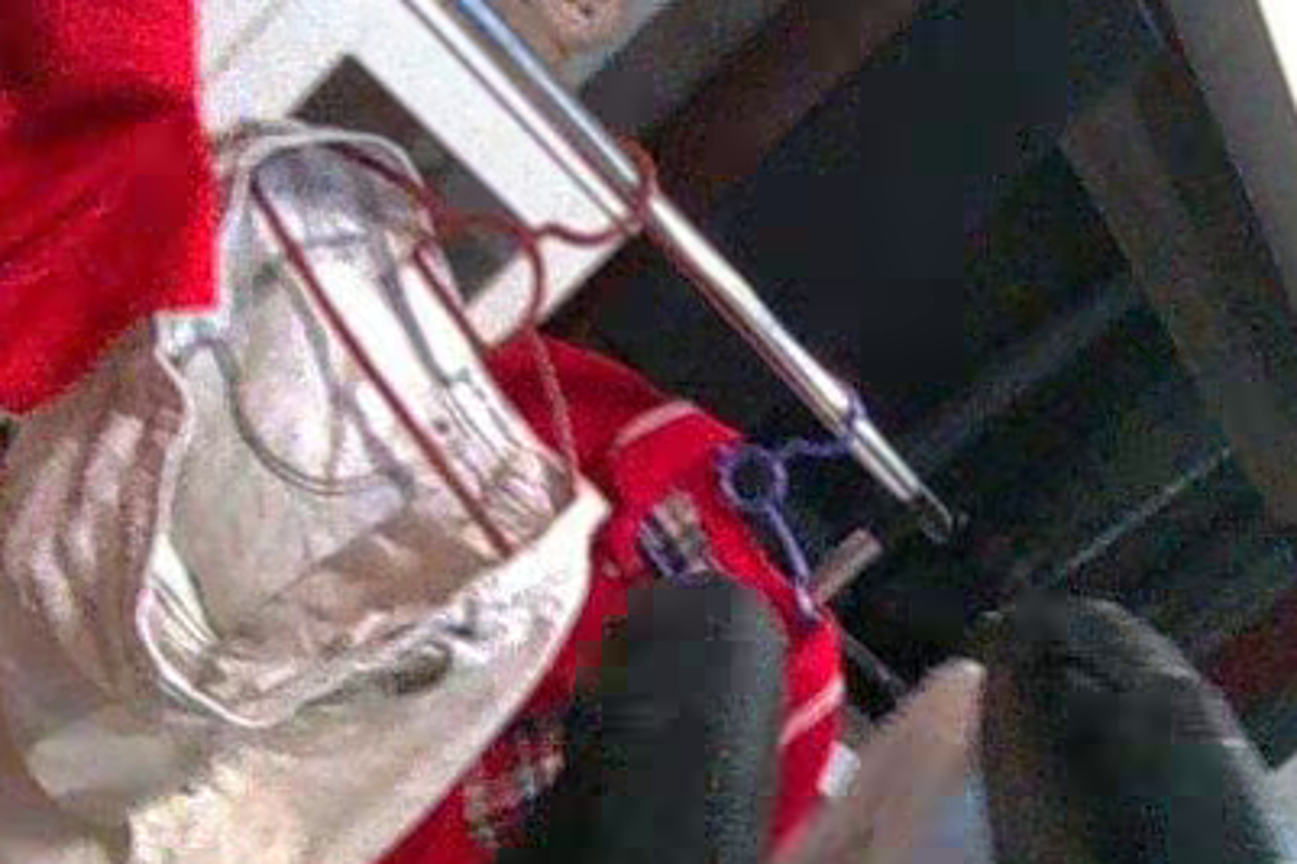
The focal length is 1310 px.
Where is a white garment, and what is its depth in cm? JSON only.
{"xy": [257, 635], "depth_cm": 73.4}
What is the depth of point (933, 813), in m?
0.099
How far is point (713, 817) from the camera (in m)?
0.070
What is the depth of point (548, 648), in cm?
71.7
